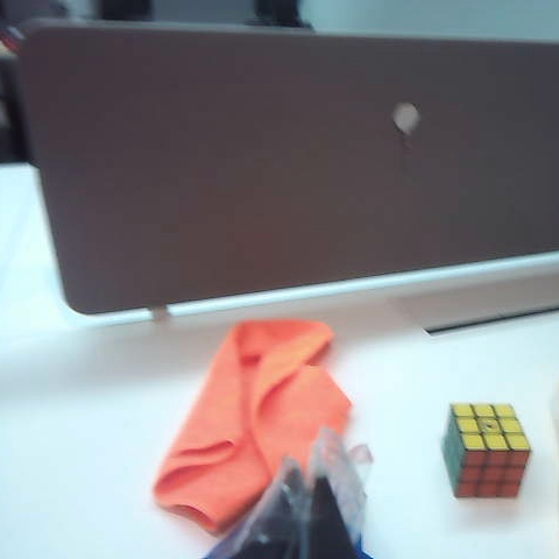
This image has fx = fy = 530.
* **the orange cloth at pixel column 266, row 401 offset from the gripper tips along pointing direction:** 0.33 m
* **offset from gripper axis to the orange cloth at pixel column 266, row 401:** Left by 0.08 m, down by 0.27 m
